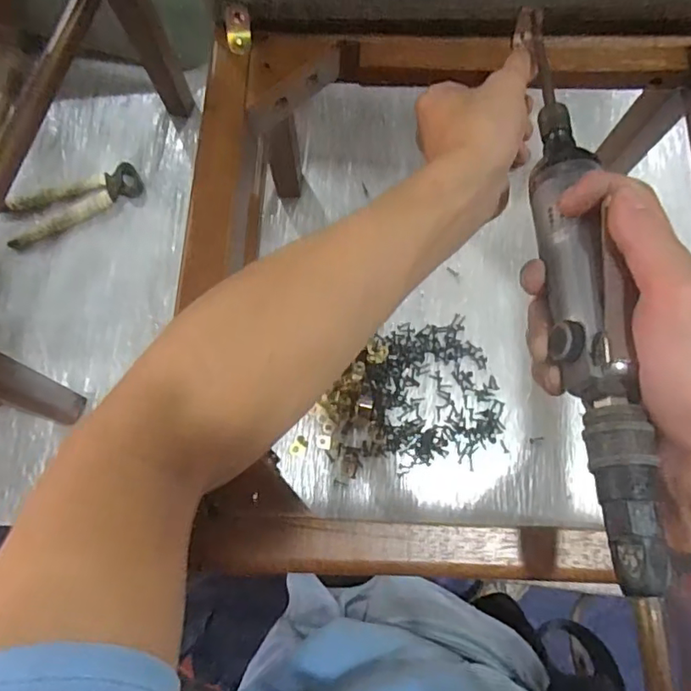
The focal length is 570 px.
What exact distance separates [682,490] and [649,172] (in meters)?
0.693

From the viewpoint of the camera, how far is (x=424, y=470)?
2.328 feet

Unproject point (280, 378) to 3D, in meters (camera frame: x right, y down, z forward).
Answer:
(-0.031, 0.016, 0.271)

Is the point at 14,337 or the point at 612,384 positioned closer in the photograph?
the point at 612,384

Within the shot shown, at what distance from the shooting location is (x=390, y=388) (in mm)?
732

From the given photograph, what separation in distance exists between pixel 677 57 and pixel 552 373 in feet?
0.905

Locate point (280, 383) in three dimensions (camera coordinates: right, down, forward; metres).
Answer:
(-0.031, 0.018, 0.272)

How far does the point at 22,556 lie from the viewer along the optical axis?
200mm

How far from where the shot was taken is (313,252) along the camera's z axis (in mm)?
282

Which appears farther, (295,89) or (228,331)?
(295,89)

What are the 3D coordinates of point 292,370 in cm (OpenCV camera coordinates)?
(-2.6, 1.2, 27.5)

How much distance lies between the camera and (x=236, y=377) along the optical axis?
25.3cm

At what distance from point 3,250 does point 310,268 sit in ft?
2.266

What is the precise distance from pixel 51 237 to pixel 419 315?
1.696 ft

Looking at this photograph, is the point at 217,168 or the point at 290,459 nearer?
the point at 217,168

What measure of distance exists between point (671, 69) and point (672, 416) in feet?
0.946

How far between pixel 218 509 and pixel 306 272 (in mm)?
134

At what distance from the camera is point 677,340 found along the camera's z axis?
227 mm

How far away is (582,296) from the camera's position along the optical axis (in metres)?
0.271

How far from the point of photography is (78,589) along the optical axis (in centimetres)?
19.5

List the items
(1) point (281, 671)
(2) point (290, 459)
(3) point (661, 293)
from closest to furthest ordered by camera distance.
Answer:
(3) point (661, 293)
(1) point (281, 671)
(2) point (290, 459)

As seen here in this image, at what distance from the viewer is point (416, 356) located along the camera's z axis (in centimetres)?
74.5

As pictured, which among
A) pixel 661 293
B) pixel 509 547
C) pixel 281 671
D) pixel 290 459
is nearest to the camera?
pixel 661 293
